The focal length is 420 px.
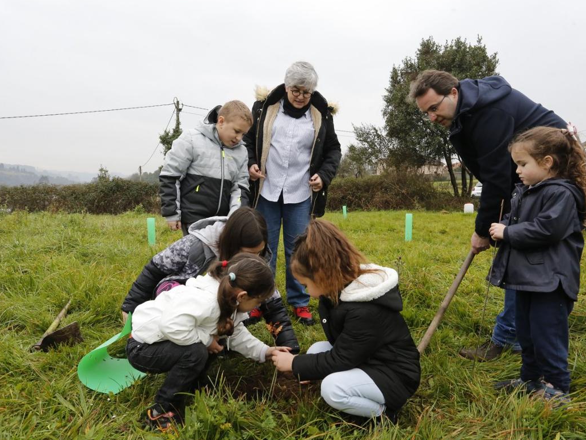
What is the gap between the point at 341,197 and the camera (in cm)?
1668

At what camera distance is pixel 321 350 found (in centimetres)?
240

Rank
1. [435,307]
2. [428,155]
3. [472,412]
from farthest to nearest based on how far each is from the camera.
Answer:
[428,155] → [435,307] → [472,412]

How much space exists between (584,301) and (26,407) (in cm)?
377

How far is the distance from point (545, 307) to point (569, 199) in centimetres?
54

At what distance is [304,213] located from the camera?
362 centimetres

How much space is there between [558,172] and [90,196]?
17040 mm

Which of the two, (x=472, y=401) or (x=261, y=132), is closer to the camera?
(x=472, y=401)

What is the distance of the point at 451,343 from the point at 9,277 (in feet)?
12.8

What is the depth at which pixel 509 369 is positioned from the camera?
2482 mm

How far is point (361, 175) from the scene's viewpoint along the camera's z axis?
1985 cm

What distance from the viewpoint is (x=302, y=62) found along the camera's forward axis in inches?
127

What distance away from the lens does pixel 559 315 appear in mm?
1999

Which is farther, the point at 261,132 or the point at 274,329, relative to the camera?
the point at 261,132

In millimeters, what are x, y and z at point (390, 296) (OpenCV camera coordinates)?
(462, 359, 1961)

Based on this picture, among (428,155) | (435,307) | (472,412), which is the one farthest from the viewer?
(428,155)

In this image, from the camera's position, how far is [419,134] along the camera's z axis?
16.7m

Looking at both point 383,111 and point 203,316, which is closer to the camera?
point 203,316

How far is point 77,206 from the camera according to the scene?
16.2 meters

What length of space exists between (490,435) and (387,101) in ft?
57.4

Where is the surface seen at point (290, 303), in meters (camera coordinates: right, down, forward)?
(-0.02, 0.71, 3.58)

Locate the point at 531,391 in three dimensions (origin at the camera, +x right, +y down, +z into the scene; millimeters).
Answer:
(1251, 899, 2139)

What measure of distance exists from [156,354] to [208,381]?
0.50m
